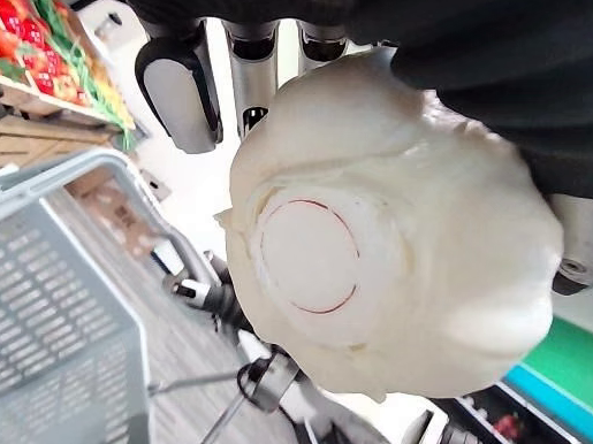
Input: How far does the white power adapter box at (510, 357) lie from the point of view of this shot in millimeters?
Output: white power adapter box not visible
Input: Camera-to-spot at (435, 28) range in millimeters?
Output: approx. 51 mm
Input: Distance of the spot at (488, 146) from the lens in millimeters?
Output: approx. 78 mm
